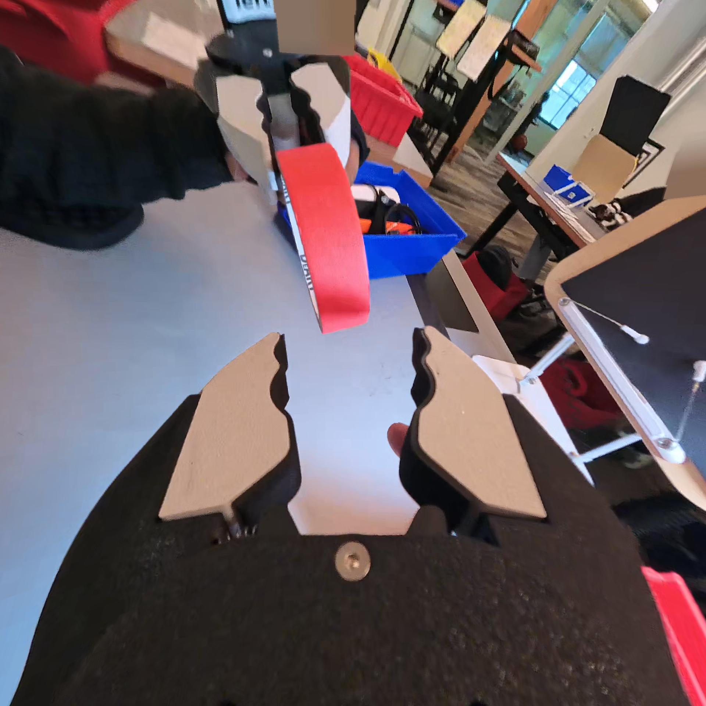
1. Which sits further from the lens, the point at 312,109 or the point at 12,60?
The point at 12,60
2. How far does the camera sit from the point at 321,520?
27 cm
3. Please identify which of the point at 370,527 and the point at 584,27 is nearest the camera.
The point at 370,527
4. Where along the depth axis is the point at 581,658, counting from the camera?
4 cm
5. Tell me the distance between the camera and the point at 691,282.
33 cm
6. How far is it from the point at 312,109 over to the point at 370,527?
33 cm
